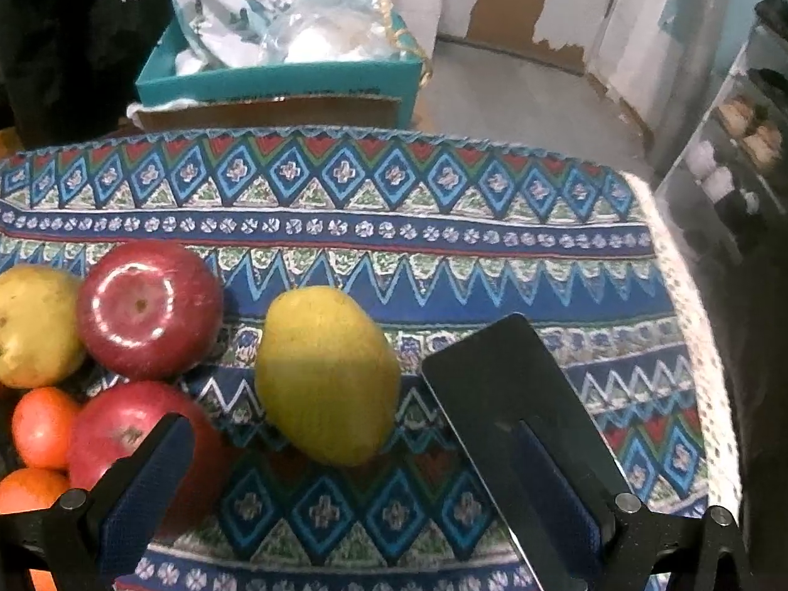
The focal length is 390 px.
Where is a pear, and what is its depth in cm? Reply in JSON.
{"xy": [327, 365], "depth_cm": 14.6}
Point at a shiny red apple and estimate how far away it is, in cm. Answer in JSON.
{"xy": [149, 300], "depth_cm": 15.2}
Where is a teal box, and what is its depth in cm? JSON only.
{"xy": [390, 79], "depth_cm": 40.4}
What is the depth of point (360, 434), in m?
0.145
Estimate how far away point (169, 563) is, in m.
0.143
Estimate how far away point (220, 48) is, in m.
0.400
